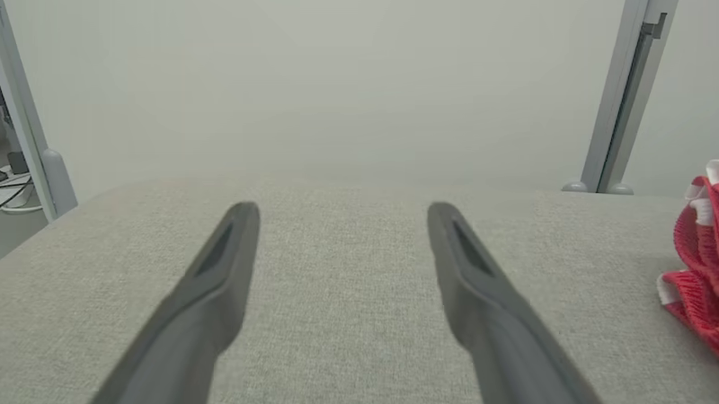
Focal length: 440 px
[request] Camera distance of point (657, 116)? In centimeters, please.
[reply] 66.3 centimeters or so.
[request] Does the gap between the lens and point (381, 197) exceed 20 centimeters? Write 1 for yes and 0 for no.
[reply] 1
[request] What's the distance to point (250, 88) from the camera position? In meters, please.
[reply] It's 0.739 meters away.
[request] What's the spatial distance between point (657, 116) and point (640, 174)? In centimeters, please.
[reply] 10.0 centimeters or so.
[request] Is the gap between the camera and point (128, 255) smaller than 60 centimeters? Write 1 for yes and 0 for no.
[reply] 1
